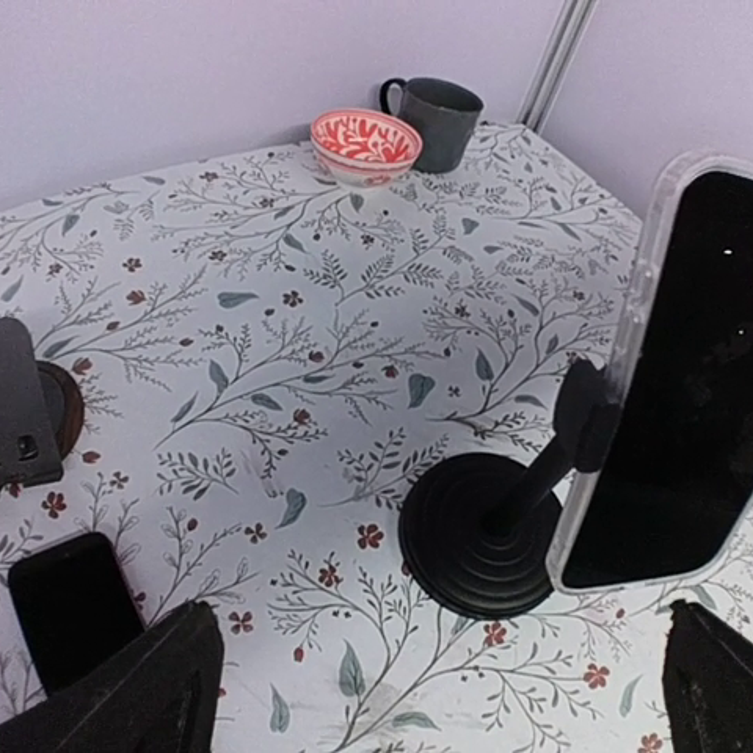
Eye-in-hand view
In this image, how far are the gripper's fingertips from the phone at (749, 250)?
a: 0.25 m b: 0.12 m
b
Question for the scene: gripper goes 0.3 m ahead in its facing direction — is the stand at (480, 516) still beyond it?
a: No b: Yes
a
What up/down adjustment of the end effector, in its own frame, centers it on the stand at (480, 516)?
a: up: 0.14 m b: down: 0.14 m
b
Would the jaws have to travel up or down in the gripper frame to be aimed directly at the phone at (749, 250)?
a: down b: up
b
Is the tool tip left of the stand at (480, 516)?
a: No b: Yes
b
